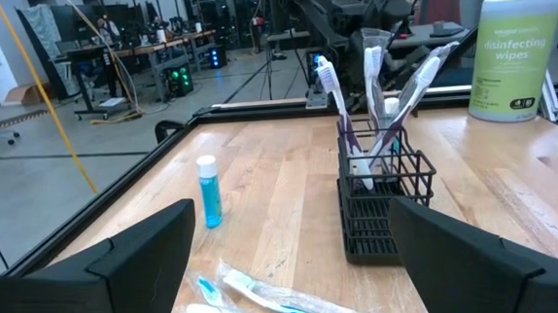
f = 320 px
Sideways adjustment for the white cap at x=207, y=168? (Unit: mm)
Roughly 77 millimetres left for the white cap at x=207, y=168.

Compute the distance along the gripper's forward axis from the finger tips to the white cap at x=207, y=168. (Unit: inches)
The white cap at x=207, y=168: 10.2 inches.

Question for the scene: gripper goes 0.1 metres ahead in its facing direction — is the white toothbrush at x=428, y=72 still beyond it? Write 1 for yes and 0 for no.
1

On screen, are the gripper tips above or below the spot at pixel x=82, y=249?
In the image, the gripper tips are above the spot at pixel x=82, y=249.

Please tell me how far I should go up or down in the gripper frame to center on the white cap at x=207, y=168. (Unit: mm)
For the arm to point straight at the white cap at x=207, y=168, its up/down shift in the gripper's frame is 93 millimetres down.

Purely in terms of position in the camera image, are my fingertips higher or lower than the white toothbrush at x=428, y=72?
The fingertips are lower in the camera image.

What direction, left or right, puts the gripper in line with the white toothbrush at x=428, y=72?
Right, I think.

